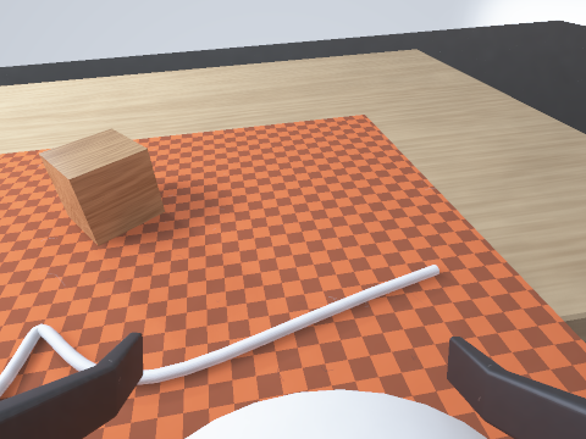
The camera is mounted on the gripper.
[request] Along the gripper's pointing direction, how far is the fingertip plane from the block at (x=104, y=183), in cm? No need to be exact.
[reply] 12 cm
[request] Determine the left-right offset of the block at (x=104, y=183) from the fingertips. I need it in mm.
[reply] 118 mm left
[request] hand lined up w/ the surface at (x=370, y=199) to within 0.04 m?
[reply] Nope
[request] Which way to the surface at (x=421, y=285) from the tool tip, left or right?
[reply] Right
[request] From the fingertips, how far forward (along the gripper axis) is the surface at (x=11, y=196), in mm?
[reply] 194 mm
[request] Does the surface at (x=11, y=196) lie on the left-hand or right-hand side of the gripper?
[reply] Left
